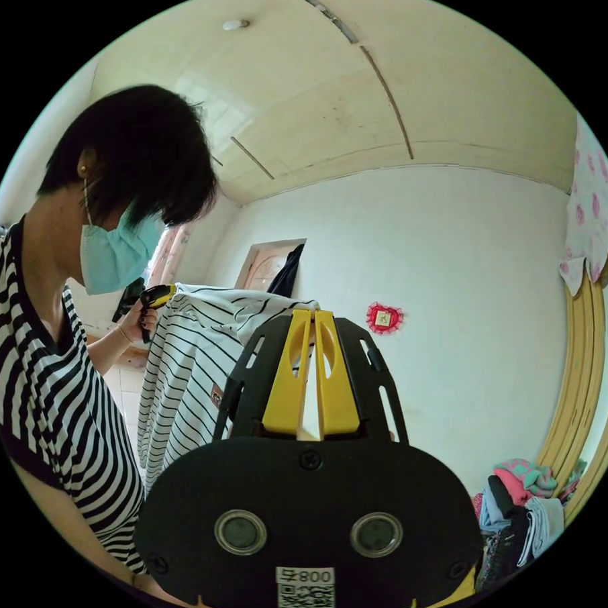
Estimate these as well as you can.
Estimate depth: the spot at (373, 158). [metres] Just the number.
2.820

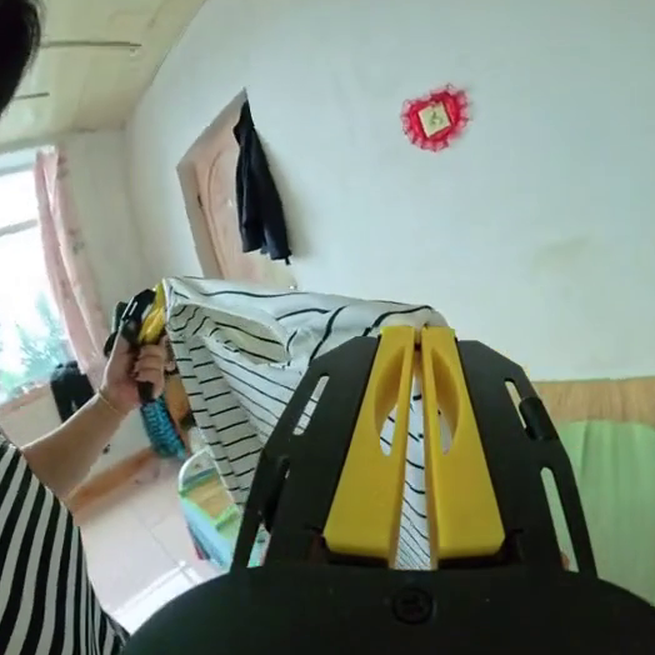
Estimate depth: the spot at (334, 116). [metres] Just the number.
2.511

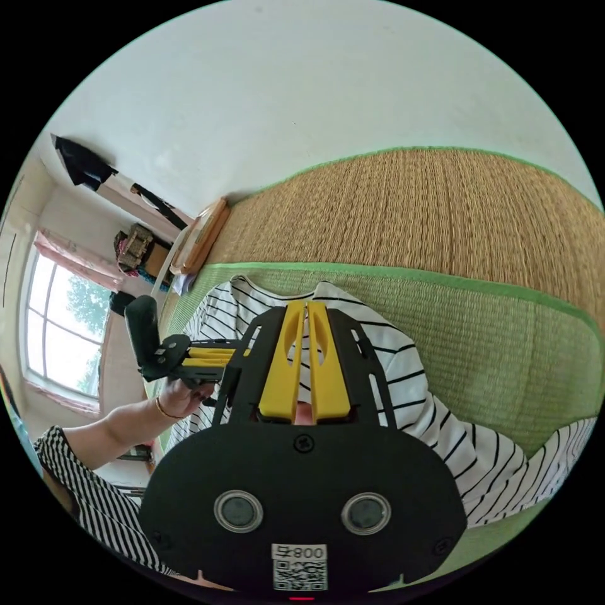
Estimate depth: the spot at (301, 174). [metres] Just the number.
0.479

